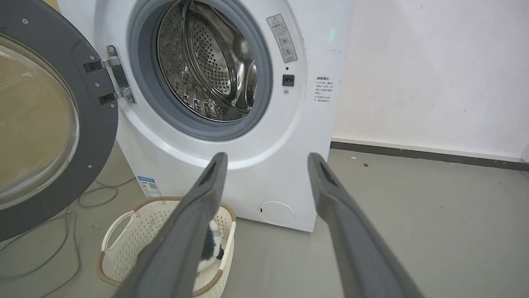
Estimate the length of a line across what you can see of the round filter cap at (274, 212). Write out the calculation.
Real size ≈ 11.4 cm
Edge pixels: (258, 209), (295, 217)
Size in the image = √((295 - 258)² + (217 - 209)²) = 38 px
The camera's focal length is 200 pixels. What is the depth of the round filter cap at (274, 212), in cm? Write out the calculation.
Depth = focal length · real size / size in the image = 200 · 11.4 / 38 = 60.0 cm
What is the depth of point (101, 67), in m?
0.442
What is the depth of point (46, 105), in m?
0.371
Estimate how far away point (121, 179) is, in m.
0.906
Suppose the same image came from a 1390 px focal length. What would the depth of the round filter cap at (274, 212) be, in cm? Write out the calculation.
Depth = focal length · real size / size in the image = 1390 · 11.4 / 38 = 417.0 cm
